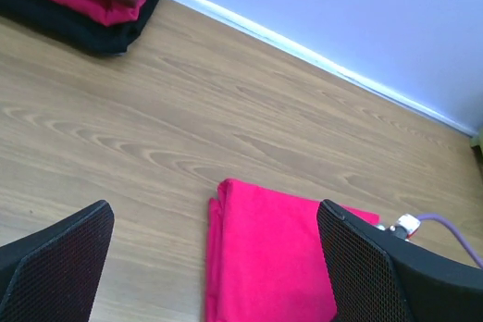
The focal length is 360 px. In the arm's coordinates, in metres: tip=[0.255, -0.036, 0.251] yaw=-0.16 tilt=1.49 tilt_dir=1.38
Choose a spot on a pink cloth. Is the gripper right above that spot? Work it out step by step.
Pink cloth: pixel (105, 11)
Spot straight below the gripper: (120, 317)
Gap right in the picture ≈ -0.083 m
Gap up in the picture ≈ 0.326 m
Picture right, in the arm's axes = (cos(yaw), sin(yaw)) = (cos(-0.16), sin(-0.16)) = (0.987, -0.159)
Picture up, in the arm's axes = (-sin(yaw), cos(yaw)) = (0.159, 0.987)
Move = gap right × picture right + gap up × picture up = -0.083 × (0.987, -0.159) + 0.326 × (0.159, 0.987) = (-0.030, 0.335) m
Target = tip + move = (0.255, -0.036) + (-0.030, 0.335) = (0.225, 0.299) m
Length of the move = √((-0.030)² + 0.335²) = 0.336 m
Lined up (within 0.02 m)? 0.336 ≥ 0.02, so no
